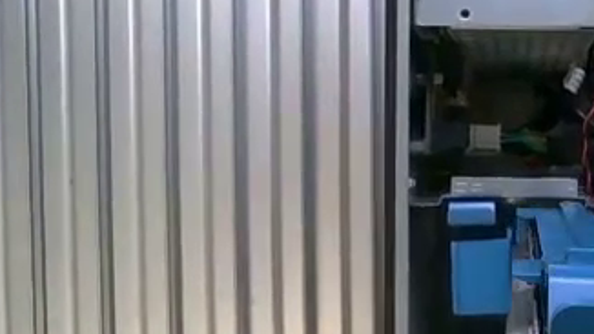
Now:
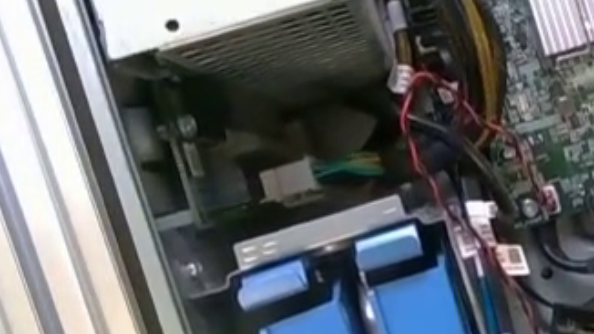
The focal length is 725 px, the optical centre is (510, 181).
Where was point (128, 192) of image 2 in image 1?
[403, 119]
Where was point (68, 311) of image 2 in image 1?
[256, 176]
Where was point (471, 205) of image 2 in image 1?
out of view
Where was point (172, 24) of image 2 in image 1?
[465, 12]
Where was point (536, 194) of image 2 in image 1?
out of view
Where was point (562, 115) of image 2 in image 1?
out of view
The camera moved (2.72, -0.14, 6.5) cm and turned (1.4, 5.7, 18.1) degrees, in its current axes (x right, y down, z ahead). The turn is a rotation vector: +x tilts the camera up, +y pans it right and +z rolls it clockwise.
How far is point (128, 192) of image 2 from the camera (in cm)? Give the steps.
In image 1: (403, 119)
Lens distortion: small
With the camera's turn undone = (403, 119) rotated by (-1.4, -5.7, -18.1) degrees = (318, 184)
Disparity in x = 318 - 128 = 190 px
Pixels from centre = 318 - 510 = -192 px
Depth = (focal length * move right - pixels from centre * move ahead) / disparity = (725 * 2.72 - (-192) * 6.5) / 190 = (1972 - (-1248)) / 190 = 3220 / 190 = 16.9 cm
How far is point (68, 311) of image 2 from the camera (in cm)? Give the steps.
In image 1: (256, 176)
Lens distortion: too large to triangulate
Depth: about 32.7 cm
